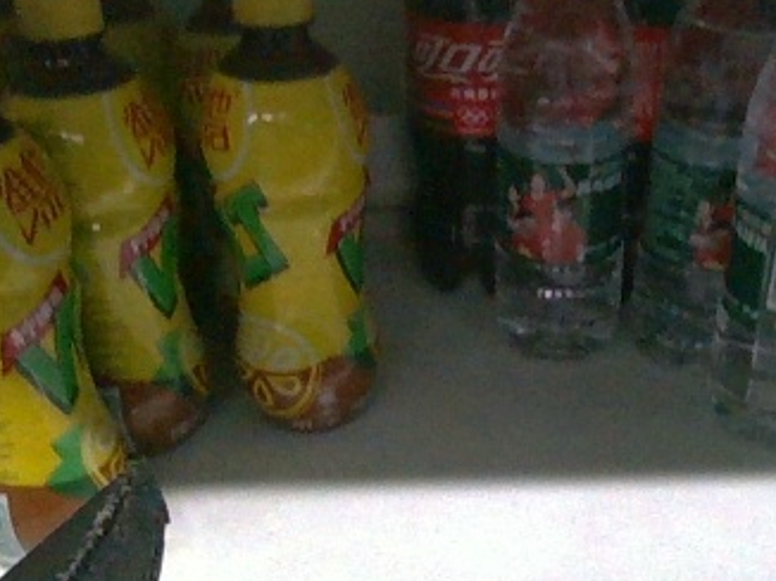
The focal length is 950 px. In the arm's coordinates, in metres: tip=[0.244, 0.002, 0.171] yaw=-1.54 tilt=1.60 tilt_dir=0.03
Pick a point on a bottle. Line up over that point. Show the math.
Bottle: pixel (736, 10)
Going straight down, the gripper lands: below the picture
Gap right in the picture ≈ 0.107 m
Gap up in the picture ≈ 0.339 m
Picture right, in the arm's axes = (cos(yaw), sin(yaw)) = (cos(-1.54), sin(-1.54)) = (0.031, -1.000)
Picture up, in the arm's axes = (-sin(yaw), cos(yaw)) = (1.000, 0.031)
Move = gap right × picture right + gap up × picture up = 0.107 × (0.031, -1.000) + 0.339 × (1.000, 0.031) = (0.342, -0.096) m
Goal = tip + move = (0.244, 0.002) + (0.342, -0.096) = (0.586, -0.094) m
Distance to move = √(0.342² + (-0.096)²) = 0.355 m
Lined up already (within 0.02 m)? 0.355 ≥ 0.02, so no
